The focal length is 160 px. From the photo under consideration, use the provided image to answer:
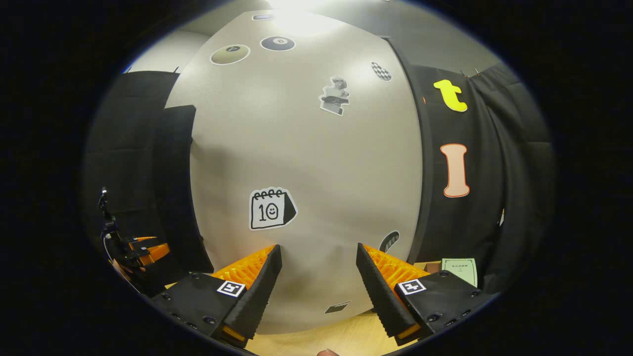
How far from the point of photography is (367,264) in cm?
10.9

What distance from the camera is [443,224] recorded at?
569mm

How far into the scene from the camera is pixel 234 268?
0.293 feet

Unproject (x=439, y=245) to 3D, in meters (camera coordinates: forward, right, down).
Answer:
(0.569, 0.623, 0.369)

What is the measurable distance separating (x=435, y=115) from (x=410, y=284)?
896 mm

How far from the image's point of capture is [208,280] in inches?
2.37

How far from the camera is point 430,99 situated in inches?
23.17

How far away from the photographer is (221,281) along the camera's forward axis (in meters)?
0.063

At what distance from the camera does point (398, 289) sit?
0.198 feet

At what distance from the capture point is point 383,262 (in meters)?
0.104

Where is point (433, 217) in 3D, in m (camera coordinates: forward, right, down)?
(0.591, 0.557, 0.193)

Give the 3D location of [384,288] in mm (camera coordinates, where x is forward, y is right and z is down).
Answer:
(68, 40, 72)

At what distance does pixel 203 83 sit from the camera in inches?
3.96
